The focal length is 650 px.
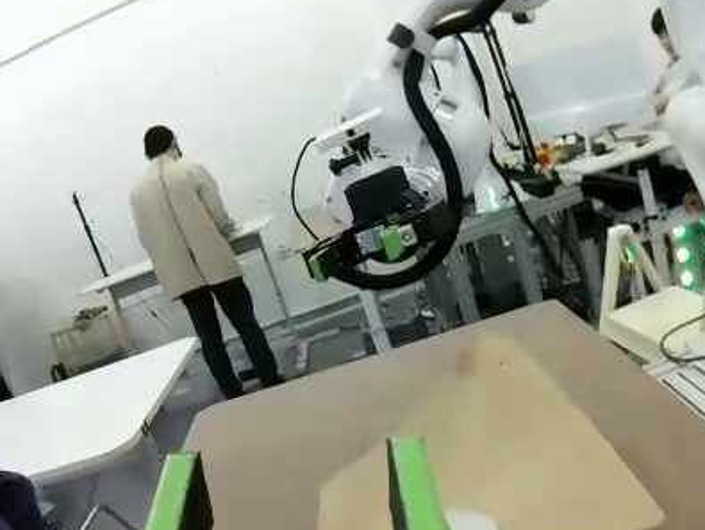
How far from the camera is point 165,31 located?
152.13 inches

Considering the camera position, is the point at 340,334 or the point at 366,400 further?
the point at 340,334

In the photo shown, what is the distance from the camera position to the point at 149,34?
385.9cm

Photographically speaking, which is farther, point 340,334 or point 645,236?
point 340,334

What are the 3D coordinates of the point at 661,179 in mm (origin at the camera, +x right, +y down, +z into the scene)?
(1339, -379, 2582)

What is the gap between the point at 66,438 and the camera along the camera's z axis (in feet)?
3.46

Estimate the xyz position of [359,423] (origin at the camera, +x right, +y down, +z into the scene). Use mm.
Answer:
(11, 195, 786)

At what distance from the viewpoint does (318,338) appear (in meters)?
4.04

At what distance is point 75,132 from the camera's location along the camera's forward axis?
396.8 cm

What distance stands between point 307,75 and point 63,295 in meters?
2.26

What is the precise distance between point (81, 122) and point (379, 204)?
3.88m

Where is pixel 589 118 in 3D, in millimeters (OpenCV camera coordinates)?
(977, -601, 2502)

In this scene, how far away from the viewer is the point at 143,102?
3963 mm

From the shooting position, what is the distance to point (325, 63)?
13.168 feet

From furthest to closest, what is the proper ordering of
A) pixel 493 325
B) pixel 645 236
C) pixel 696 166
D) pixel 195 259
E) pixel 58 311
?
1. pixel 58 311
2. pixel 195 259
3. pixel 645 236
4. pixel 493 325
5. pixel 696 166

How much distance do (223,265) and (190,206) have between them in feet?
1.11

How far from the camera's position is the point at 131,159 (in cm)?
404.9

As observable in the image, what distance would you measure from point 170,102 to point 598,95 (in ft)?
8.78

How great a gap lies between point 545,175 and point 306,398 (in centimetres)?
192.2

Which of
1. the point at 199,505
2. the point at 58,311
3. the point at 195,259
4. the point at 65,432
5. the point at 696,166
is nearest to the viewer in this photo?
the point at 199,505

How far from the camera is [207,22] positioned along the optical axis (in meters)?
3.88

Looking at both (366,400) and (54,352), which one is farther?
(54,352)

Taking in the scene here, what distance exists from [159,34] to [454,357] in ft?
11.96
